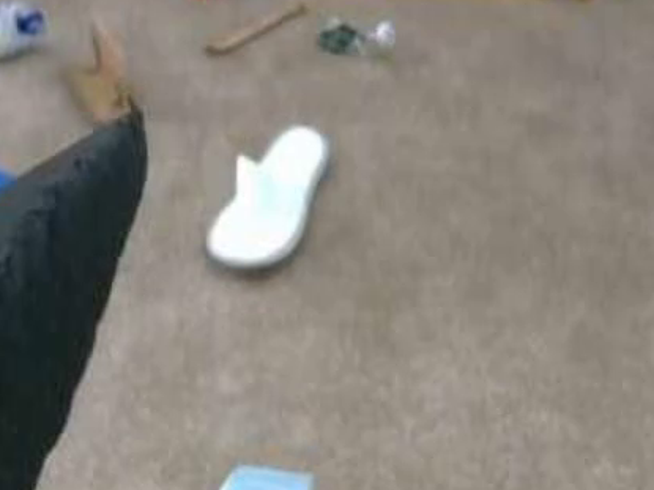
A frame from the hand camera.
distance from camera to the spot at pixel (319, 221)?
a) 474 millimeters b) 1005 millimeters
b)

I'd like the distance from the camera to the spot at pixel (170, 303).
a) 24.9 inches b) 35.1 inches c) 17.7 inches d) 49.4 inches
b)

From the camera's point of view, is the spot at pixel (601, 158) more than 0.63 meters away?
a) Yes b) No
a)

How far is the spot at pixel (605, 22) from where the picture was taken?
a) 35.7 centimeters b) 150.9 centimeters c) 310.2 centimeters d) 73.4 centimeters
b)

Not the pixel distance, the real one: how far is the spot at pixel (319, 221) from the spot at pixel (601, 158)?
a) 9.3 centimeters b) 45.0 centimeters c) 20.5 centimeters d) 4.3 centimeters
b)

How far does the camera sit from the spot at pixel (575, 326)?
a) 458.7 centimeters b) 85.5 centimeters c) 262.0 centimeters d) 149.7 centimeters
b)

